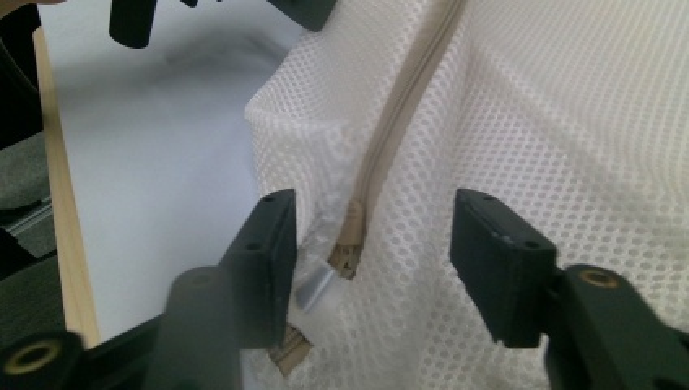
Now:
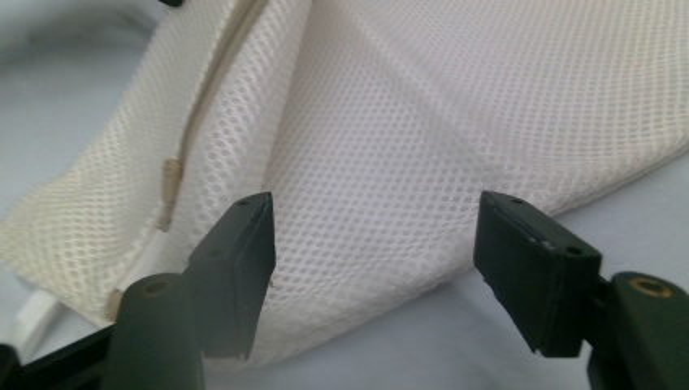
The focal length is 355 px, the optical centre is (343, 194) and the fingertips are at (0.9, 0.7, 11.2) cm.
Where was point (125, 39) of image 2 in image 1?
[254, 64]
